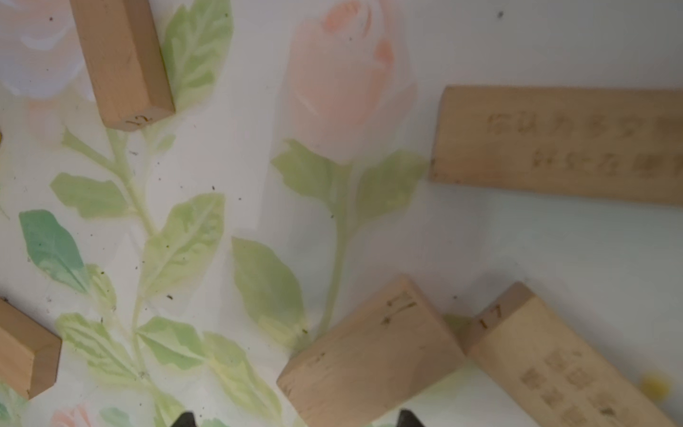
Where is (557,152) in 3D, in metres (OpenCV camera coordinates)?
(0.058, -0.015, 0.099)

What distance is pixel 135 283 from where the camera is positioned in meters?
0.140

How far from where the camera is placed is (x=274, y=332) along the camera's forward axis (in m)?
0.131

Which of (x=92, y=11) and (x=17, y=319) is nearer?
(x=92, y=11)

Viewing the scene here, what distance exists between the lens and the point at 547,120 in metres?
0.100

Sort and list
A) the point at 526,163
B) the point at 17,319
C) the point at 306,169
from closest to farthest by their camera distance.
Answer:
the point at 526,163, the point at 306,169, the point at 17,319

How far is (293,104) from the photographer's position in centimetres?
12.3

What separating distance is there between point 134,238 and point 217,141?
0.199 feet

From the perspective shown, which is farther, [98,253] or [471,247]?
[98,253]

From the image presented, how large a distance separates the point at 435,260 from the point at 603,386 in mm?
56

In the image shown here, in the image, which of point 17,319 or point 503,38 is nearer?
point 503,38

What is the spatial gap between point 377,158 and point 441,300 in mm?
53

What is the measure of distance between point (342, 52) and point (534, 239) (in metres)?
0.088

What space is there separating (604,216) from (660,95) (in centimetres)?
3.2

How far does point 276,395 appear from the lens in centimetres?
13.3

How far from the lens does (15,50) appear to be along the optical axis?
143 mm

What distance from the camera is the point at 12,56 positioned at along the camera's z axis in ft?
0.469

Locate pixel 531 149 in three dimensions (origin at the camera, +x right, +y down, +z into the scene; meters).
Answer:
(0.052, -0.016, 0.100)

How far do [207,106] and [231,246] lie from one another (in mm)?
55

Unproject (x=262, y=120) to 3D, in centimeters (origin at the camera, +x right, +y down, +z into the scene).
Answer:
(-3.2, -3.4, 12.6)

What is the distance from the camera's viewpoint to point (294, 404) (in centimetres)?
11.7

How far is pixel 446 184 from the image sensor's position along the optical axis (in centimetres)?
11.7

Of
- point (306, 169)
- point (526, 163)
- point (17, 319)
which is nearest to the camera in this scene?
point (526, 163)
